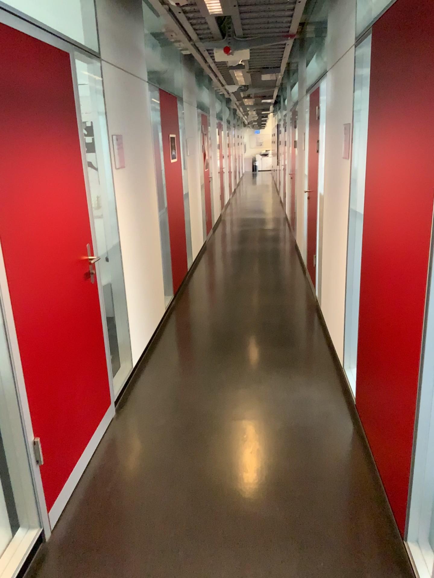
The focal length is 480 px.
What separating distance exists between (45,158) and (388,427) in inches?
74.0

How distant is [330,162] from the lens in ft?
12.5

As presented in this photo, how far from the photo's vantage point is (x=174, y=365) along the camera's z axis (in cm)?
370

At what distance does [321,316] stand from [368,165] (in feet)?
7.38

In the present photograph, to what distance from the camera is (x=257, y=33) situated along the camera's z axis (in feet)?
11.1

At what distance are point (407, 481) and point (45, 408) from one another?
151 cm

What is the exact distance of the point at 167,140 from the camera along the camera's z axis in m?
4.86

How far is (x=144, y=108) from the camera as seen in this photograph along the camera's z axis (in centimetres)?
401

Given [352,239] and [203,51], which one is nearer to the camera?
[352,239]

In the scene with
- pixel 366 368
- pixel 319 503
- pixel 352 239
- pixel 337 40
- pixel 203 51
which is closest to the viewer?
pixel 319 503

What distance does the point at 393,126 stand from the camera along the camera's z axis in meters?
1.92

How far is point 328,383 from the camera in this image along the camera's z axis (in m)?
3.33

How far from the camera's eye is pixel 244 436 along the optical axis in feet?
9.12

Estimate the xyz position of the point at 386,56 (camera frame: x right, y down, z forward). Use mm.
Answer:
(713, -947, 2016)

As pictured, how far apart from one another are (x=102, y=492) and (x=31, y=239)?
129cm

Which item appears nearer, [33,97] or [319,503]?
[33,97]

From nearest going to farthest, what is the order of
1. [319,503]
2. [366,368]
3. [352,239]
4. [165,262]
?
[319,503]
[366,368]
[352,239]
[165,262]

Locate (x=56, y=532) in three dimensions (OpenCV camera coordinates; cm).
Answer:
(-71, 111, 214)

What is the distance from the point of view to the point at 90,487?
7.90 feet

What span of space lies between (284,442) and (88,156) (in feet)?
6.38

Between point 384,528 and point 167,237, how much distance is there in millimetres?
3433

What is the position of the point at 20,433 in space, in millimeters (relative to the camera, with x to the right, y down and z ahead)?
(-779, 601, 1920)

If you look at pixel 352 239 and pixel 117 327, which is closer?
pixel 352 239
